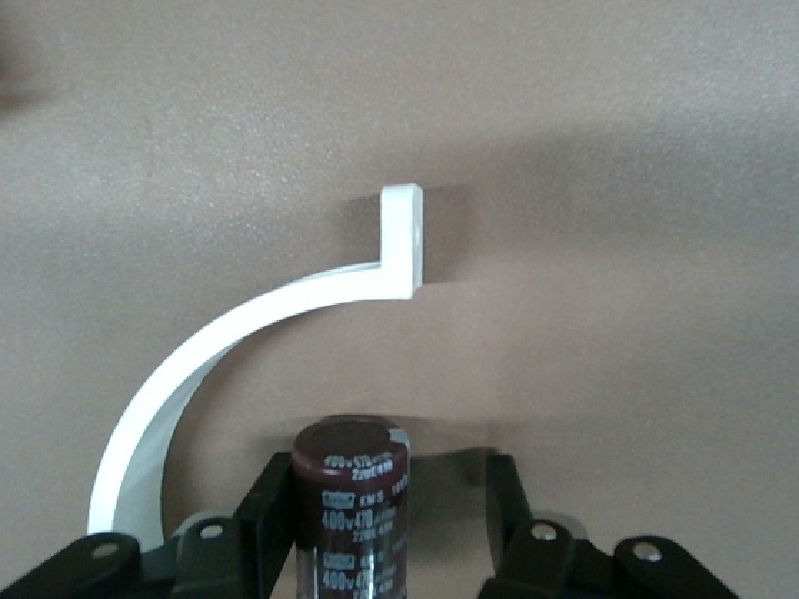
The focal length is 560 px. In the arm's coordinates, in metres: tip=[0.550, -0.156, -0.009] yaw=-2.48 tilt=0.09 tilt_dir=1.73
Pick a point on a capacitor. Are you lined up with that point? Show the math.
Capacitor: at (350, 458)
Where the gripper would land: (391, 501)
Error right in the image ≈ -0.006 m
Error up in the image ≈ 0.027 m
Image right, in the arm's axes = (cos(yaw), sin(yaw)) = (cos(-2.48), sin(-2.48)) = (-0.789, -0.614)
Image up, in the arm's axes = (-sin(yaw), cos(yaw)) = (0.614, -0.789)
Move = error right × image right + error up × image up = -0.006 × (-0.789, -0.614) + 0.027 × (0.614, -0.789) = (0.021, -0.018) m
New position = tip + move = (0.550, -0.156) + (0.021, -0.018) = (0.571, -0.174) m
Distance to move = √(0.021² + (-0.018)²) = 0.028 m
Lined up (within 0.02 m)? 0.028 ≥ 0.02, so no
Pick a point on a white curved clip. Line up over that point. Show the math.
White curved clip: at (125, 506)
Where the gripper would land: (391, 501)
Error right in the image ≈ -0.067 m
Error up in the image ≈ 0.010 m
Image right, in the arm's axes = (cos(yaw), sin(yaw)) = (cos(-2.48), sin(-2.48)) = (-0.789, -0.614)
Image up, in the arm's axes = (-sin(yaw), cos(yaw)) = (0.614, -0.789)
Move = error right × image right + error up × image up = -0.067 × (-0.789, -0.614) + 0.010 × (0.614, -0.789) = (0.059, 0.033) m
New position = tip + move = (0.550, -0.156) + (0.059, 0.033) = (0.609, -0.123) m
Distance to move = √(0.059² + 0.033²) = 0.068 m
Lined up to begin with (within 0.02 m)? 0.068 ≥ 0.02, so no
